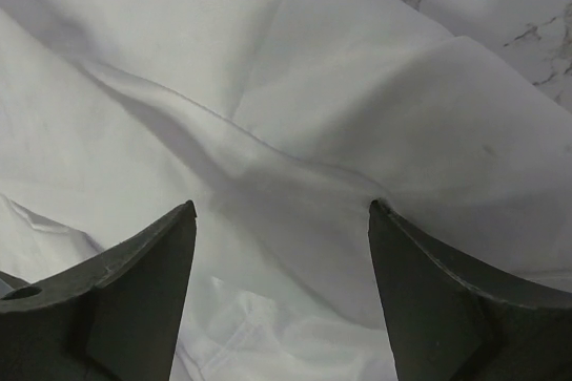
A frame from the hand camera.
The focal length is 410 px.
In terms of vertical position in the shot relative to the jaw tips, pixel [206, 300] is further down.
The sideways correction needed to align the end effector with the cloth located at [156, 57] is 1.8 in left.
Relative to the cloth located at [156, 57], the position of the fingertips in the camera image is lower.
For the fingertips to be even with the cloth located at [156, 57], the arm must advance 1.8 in.
